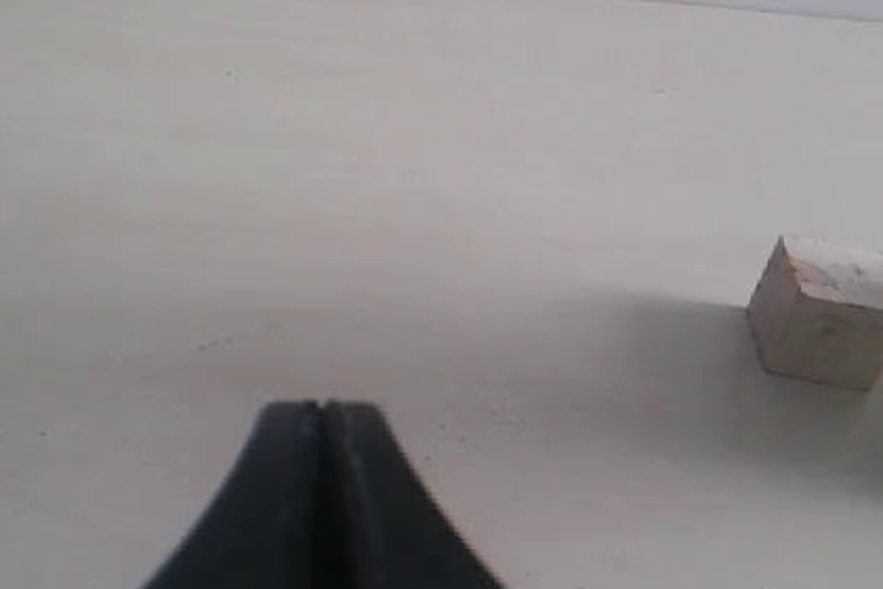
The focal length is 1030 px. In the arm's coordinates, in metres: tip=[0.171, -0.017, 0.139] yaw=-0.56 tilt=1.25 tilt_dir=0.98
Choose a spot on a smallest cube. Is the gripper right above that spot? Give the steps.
Smallest cube: at (831, 314)
Where the gripper would land: below the picture
Gap right in the picture ≈ 0.197 m
Gap up in the picture ≈ 0.196 m
Picture right, in the arm's axes = (cos(yaw), sin(yaw)) = (cos(-0.56), sin(-0.56)) = (0.847, -0.531)
Picture up, in the arm's axes = (-sin(yaw), cos(yaw)) = (0.531, 0.847)
Move = gap right * picture right + gap up * picture up = 0.197 * (0.847, -0.531) + 0.196 * (0.531, 0.847) = (0.271, 0.061) m
New position = tip + move = (0.171, -0.017) + (0.271, 0.061) = (0.442, 0.044) m
Length of the move = sqrt(0.271^2 + 0.061^2) = 0.278 m
Lined up (within 0.02 m)? 0.278 >= 0.02, so no
